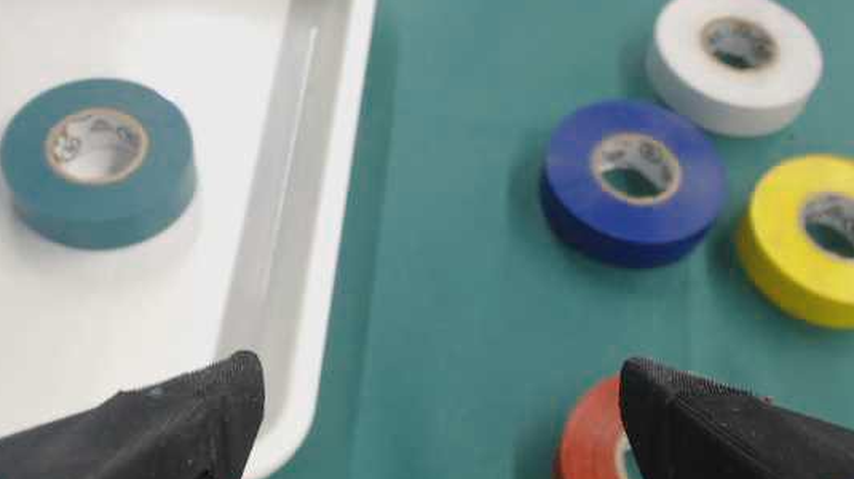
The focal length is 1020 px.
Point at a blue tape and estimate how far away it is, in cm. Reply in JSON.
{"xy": [634, 233], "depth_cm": 39.3}
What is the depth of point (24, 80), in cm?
41.9
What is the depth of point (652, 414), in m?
0.150
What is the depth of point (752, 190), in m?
0.435
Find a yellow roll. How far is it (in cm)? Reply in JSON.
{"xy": [834, 240], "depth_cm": 42.3}
